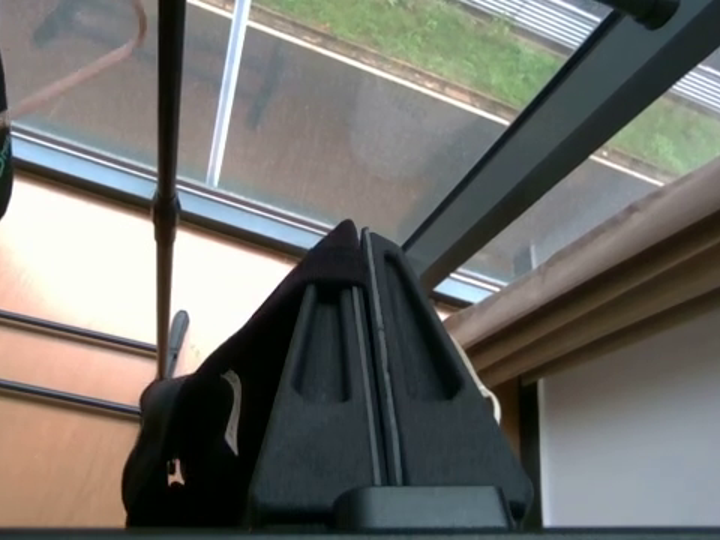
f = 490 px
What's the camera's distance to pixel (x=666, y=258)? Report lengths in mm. Somewhere near 912 millimetres.
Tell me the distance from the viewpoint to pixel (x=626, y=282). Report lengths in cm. About 98.7 centimetres.
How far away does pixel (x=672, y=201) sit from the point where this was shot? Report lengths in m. About 0.872 metres from the camera.
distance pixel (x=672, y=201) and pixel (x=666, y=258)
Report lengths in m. Roughly 0.107 metres.
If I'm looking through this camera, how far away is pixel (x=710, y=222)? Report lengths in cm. Looks like 84.6 centimetres.
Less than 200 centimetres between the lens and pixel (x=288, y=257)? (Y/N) Y
